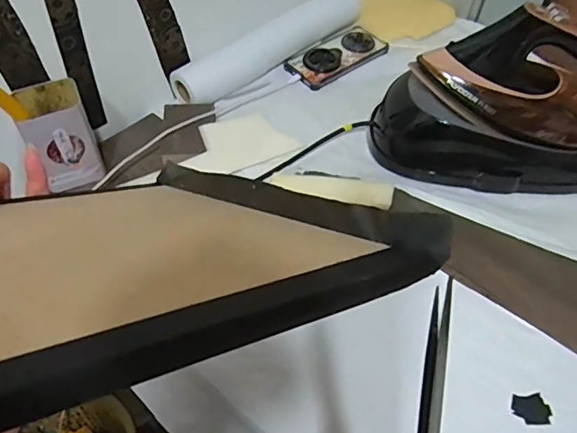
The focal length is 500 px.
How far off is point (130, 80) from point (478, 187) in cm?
48.0

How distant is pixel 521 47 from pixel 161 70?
1.502 feet

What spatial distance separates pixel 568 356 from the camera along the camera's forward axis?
493mm

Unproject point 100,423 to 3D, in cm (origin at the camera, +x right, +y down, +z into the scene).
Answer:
(-38.3, 42.2, 101.4)

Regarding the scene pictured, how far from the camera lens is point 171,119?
65.2cm

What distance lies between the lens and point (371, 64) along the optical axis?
2.590 ft

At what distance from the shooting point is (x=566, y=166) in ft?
2.113

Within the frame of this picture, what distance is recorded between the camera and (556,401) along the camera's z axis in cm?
46.7

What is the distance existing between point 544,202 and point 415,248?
509 millimetres

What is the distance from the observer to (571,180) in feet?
2.088

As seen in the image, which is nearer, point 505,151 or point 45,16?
point 45,16

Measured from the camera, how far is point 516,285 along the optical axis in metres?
0.548

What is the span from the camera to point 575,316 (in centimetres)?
52.7

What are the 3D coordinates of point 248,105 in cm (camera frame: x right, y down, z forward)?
(-5.8, -16.1, 72.3)

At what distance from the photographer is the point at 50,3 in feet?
1.774

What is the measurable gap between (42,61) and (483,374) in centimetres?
58.0

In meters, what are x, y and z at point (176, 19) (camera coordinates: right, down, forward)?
(-0.152, -0.268, 0.675)

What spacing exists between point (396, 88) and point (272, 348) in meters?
0.372

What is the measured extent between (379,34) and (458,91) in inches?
12.70

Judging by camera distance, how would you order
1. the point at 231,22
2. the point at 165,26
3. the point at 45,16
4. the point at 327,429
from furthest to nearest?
the point at 231,22, the point at 165,26, the point at 45,16, the point at 327,429

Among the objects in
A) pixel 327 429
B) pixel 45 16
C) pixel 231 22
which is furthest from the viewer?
pixel 231 22

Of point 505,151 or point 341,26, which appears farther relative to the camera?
point 341,26

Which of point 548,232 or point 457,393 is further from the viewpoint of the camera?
point 548,232
